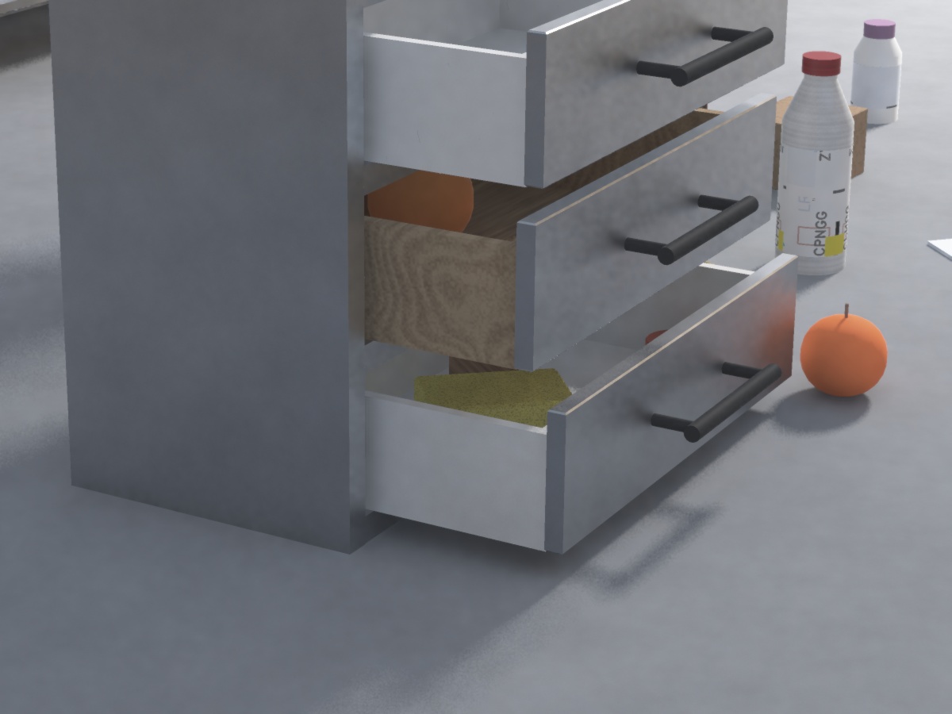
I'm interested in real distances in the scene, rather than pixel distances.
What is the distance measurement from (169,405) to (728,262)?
0.644 m

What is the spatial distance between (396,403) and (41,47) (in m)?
1.346

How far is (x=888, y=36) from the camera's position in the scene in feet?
7.988

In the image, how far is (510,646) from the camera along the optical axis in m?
1.393

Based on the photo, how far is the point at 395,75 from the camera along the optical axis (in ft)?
4.670

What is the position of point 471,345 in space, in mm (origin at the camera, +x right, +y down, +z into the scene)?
(-2, -7, 1452)

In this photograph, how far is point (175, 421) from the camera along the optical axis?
1.540 metres

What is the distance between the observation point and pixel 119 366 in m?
1.550

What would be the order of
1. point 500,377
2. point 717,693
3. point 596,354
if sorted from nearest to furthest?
point 717,693 < point 500,377 < point 596,354

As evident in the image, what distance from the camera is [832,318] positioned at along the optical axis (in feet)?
5.738

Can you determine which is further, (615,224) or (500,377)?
(500,377)

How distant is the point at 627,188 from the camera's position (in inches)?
59.19

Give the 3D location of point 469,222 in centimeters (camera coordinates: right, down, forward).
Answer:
(-0.4, -9.0, 169.8)

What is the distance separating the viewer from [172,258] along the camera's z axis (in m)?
1.504

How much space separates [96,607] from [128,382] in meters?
0.170

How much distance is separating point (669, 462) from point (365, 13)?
1.116ft

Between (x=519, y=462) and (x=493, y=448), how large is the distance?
0.018 metres

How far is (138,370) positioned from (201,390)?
0.046m

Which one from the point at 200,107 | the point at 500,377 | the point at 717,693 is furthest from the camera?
the point at 500,377

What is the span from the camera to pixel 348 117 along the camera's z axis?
1415 mm

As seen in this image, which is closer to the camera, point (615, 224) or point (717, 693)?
point (717, 693)

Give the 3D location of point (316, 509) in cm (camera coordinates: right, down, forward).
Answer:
(-9.5, 9.0, 150.7)

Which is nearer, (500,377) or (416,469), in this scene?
(416,469)
